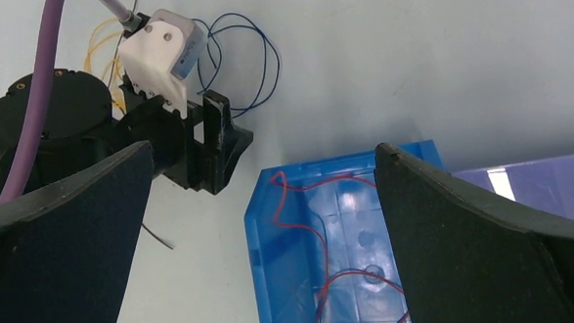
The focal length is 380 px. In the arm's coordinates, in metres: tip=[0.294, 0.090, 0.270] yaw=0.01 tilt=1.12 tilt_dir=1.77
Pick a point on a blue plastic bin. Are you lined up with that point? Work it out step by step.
Blue plastic bin: pixel (364, 306)
Going straight down, the gripper lands at: (348, 166)
Error right in the picture ≈ 0.000 m
Error up in the picture ≈ -0.130 m
Picture right, in the arm's axes = (cos(yaw), sin(yaw)) = (cos(0.01), sin(0.01)) = (1.000, 0.010)
Picture up, in the arm's axes = (-sin(yaw), cos(yaw)) = (-0.010, 1.000)
Move = error right × picture right + error up × picture up = 0.000 × (1.000, 0.010) + (-0.130) × (-0.010, 1.000) = (0.001, -0.130) m
Goal = tip + move = (0.294, 0.090) + (0.001, -0.130) = (0.295, -0.040) m
Distance to move = √(0.001² + (-0.130)²) = 0.130 m
Lined up (within 0.02 m)? 0.130 ≥ 0.02, so no
